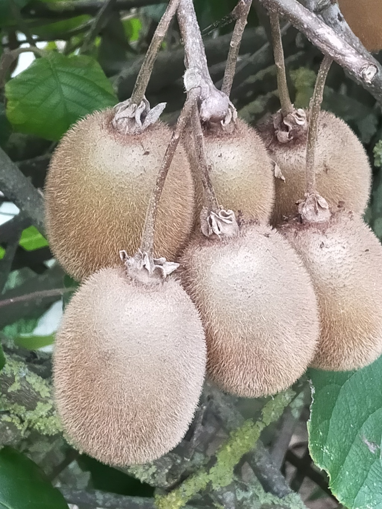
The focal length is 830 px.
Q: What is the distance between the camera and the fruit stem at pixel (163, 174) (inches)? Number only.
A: 10.3
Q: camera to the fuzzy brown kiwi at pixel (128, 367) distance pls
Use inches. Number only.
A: 10.3
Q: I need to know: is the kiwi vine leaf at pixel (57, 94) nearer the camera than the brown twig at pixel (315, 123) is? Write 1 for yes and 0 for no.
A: 0
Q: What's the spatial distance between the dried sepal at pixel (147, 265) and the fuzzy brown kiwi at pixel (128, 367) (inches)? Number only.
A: 1.3
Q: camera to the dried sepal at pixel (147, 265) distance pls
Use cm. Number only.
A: 27.0
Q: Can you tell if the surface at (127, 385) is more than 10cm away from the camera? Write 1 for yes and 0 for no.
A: 1
